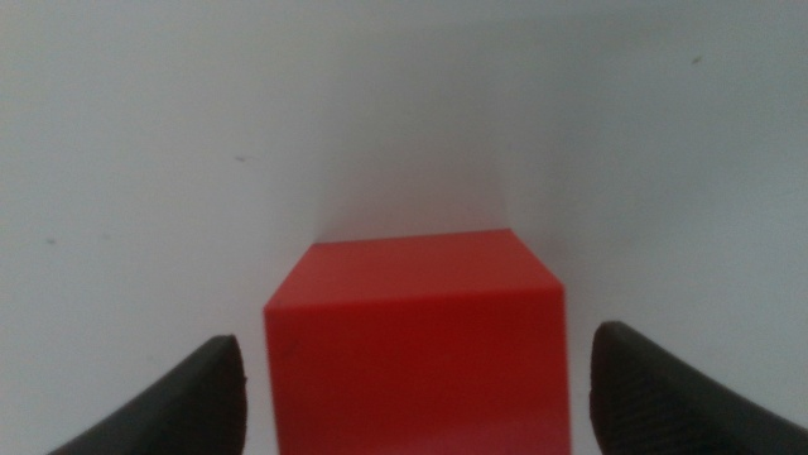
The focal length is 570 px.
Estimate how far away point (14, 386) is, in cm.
15.5
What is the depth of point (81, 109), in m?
0.15
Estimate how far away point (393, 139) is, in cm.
14.6
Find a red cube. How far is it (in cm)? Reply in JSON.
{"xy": [417, 341], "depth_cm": 9.6}
